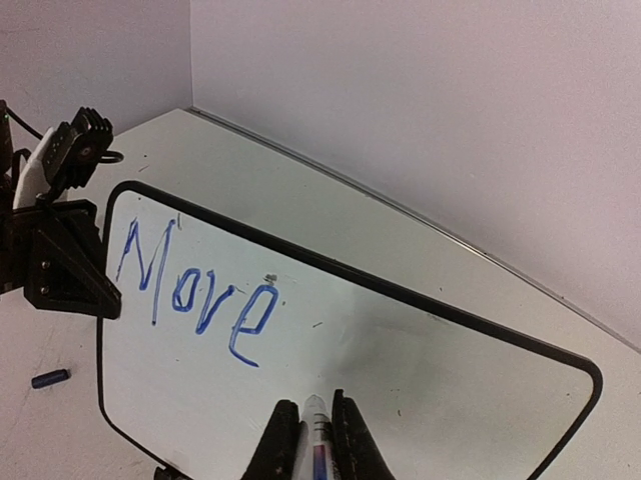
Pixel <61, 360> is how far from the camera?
28.3 cm
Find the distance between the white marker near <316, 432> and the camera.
7.7 cm
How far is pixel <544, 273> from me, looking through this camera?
44.6 cm
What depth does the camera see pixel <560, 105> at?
32.0 cm
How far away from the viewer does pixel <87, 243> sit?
20.9 cm
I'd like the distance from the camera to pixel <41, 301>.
19.2 cm
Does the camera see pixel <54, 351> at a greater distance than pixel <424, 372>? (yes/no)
yes
